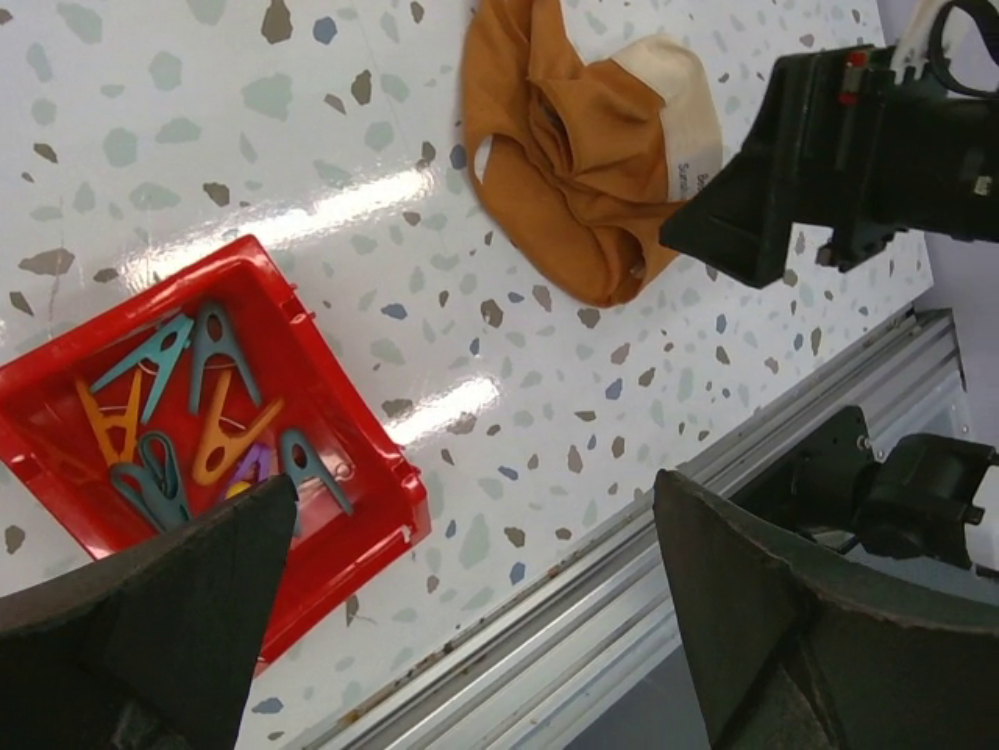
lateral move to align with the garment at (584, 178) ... 5.9 centimeters right
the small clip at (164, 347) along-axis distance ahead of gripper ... 13.0 centimeters
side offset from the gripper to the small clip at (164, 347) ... 16.0 centimeters left
